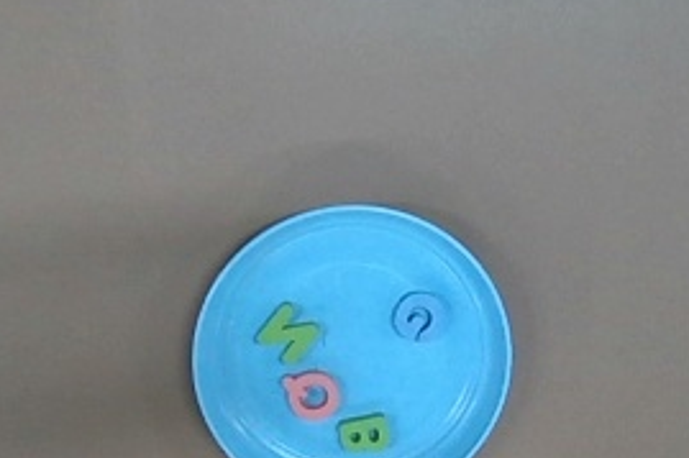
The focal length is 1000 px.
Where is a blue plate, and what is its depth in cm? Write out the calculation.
Location: (349, 333)
Edges: (193, 356), (510, 356)
Apparent size = 510 - 193 = 317 px
Real size ~ 19.9 cm
Depth = focal length * real size / apparent size = 1000 * 19.9 / 317 = 62.8 cm
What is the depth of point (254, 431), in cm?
64.3
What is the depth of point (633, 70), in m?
0.605
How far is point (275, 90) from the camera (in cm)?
60.4
